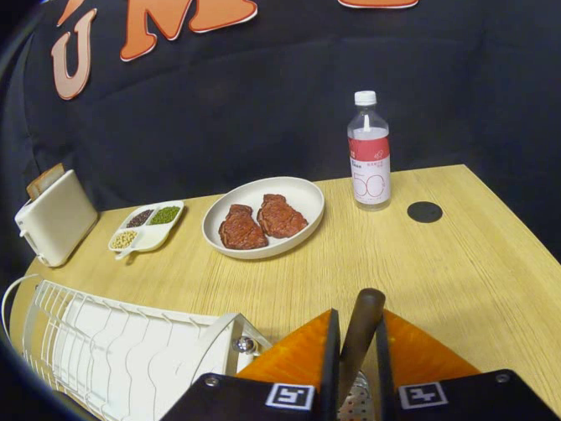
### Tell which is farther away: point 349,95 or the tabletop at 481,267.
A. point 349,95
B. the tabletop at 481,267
A. point 349,95

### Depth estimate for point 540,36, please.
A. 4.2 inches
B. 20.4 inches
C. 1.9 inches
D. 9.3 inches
D. 9.3 inches

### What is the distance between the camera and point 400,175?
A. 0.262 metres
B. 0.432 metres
B. 0.432 metres

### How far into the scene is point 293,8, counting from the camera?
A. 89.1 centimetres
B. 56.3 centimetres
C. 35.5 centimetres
C. 35.5 centimetres

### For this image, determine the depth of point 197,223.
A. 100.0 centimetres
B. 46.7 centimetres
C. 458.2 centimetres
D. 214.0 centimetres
B. 46.7 centimetres

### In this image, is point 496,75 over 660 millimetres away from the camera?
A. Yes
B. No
B. No

